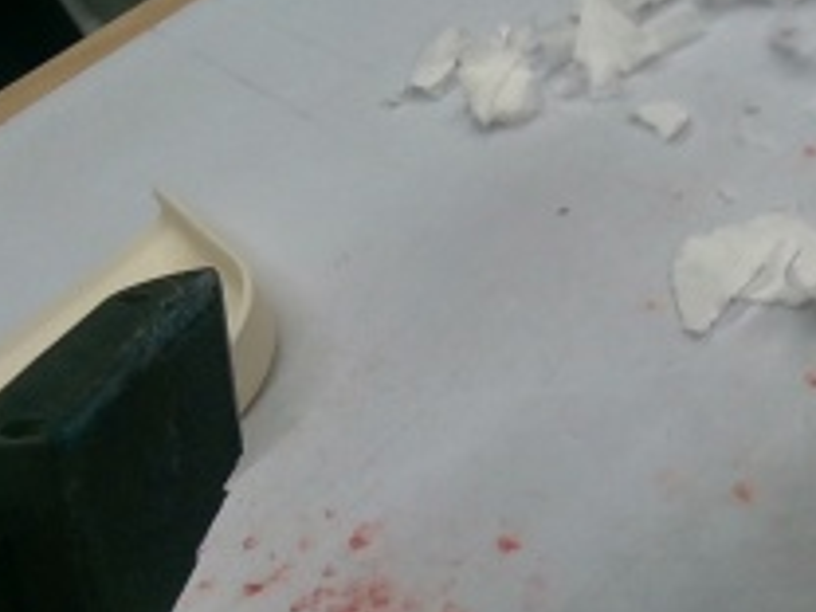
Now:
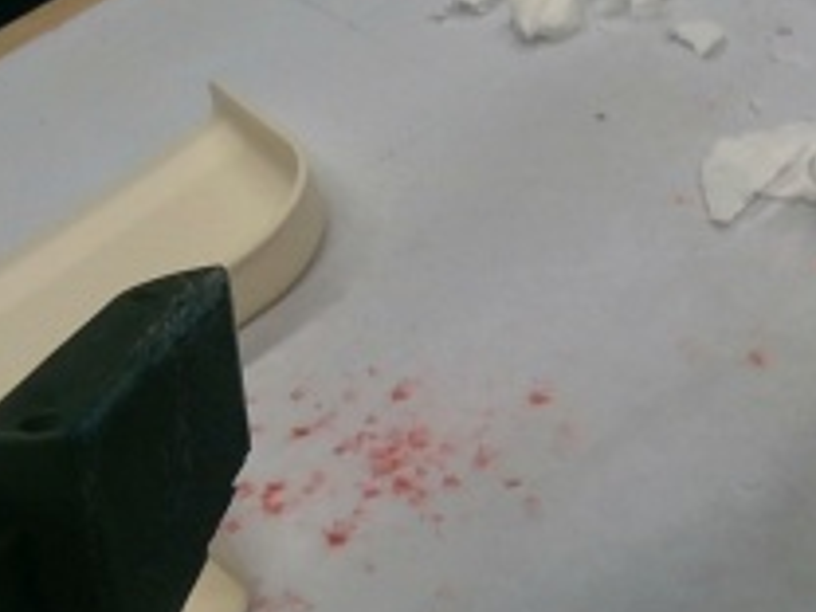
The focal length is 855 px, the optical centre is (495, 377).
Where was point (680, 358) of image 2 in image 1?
[659, 494]
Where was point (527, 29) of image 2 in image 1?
[483, 115]
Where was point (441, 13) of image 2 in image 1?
[394, 99]
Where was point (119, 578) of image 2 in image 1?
on the gripper
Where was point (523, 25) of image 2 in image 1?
[479, 111]
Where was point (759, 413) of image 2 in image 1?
[748, 559]
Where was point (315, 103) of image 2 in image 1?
[267, 203]
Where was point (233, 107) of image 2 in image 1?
[178, 216]
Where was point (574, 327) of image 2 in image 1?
[544, 458]
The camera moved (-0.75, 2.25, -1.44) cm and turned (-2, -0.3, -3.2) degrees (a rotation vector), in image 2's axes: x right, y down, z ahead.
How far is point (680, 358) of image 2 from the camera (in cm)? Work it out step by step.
Same point in image 1: (659, 494)
Lens distortion: small
With the camera's turn undone = (659, 494) rotated by (2, 0.3, 3.2) degrees = (657, 473)
Parallax in y = 473 - 358 = 115 px
Pixels from centre = 473 - 377 = 96 px
Depth = (focal length * move down - pixels from centre * move ahead) / parallax = (855 * 2.25 - 96 * (-1.44)) / 115 = (1923.75 - (-138.24)) / 115 = 2061.99 / 115 = 17.9 cm
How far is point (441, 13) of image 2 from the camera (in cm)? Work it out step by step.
Same point in image 1: (394, 99)
Lens distortion: small
With the camera's turn undone = (394, 99) rotated by (2, 0.3, 3.2) degrees = (414, 61)
Parallax in y = 61 - 13 = 48 px
Pixels from centre = 61 - 377 = -316 px
Depth = (focal length * move down - pixels from centre * move ahead) / parallax = (855 * 2.25 - (-316) * (-1.44)) / 48 = (1923.75 - 455.04) / 48 = 1468.71 / 48 = 30.6 cm
